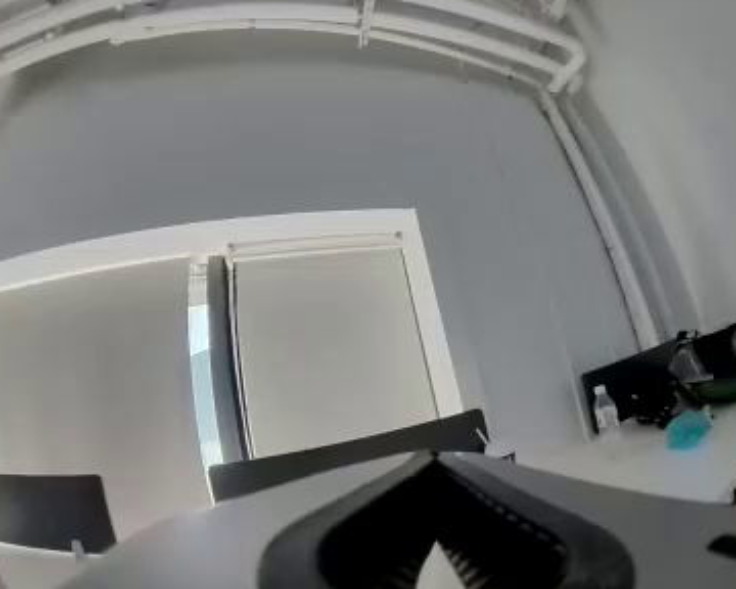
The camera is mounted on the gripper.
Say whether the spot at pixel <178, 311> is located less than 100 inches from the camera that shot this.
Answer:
Yes.
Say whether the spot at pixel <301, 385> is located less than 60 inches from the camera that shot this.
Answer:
Yes.
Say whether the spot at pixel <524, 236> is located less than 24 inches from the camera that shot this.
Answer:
No.
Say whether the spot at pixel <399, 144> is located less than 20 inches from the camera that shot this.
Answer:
No.
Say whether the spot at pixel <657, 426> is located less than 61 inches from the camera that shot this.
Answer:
Yes.
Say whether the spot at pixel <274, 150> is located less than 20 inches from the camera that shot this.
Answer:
No.
